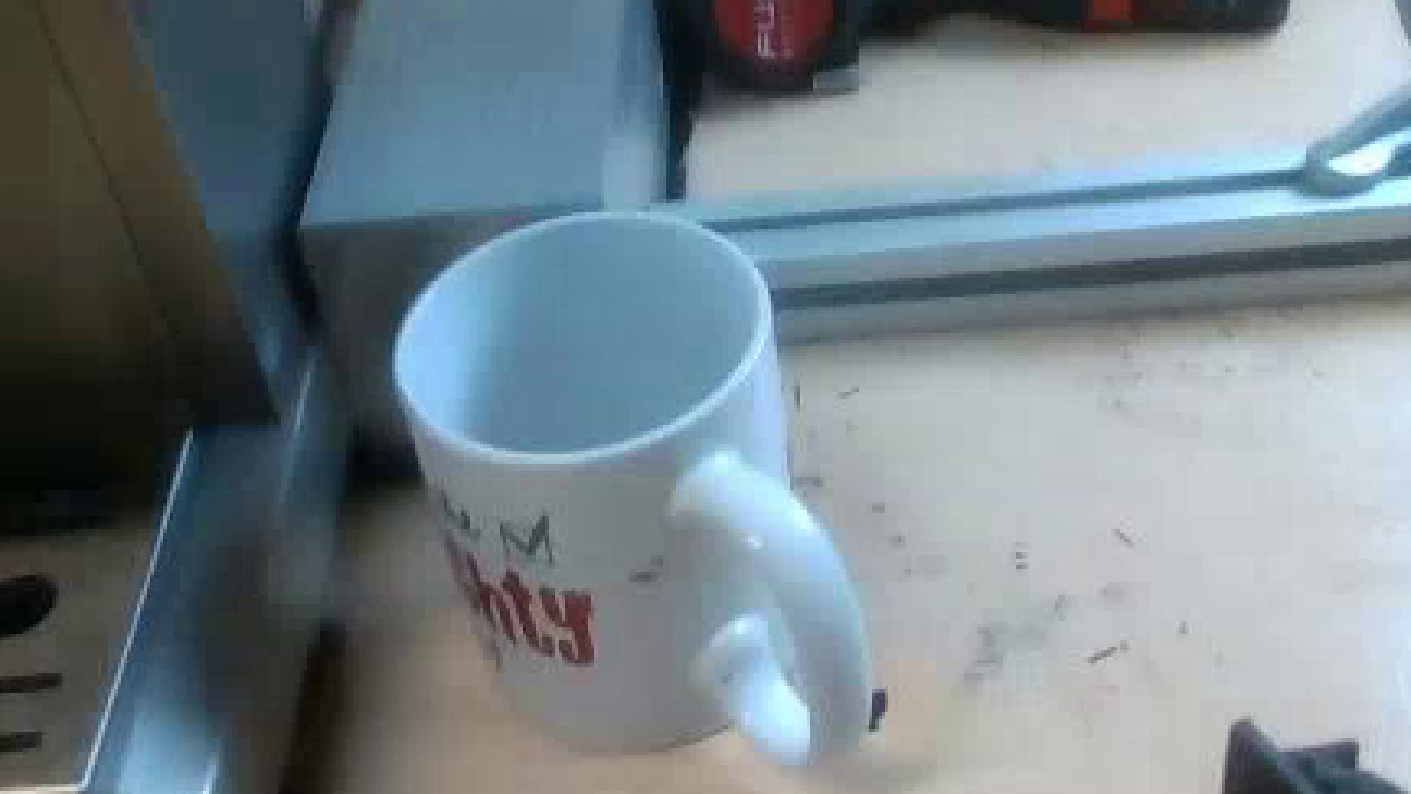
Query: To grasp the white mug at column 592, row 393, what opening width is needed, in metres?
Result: Around 0.076 meters.
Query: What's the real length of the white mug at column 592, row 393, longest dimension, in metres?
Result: Around 0.120 meters.
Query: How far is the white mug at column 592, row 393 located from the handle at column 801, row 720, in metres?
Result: Around 0.096 meters.
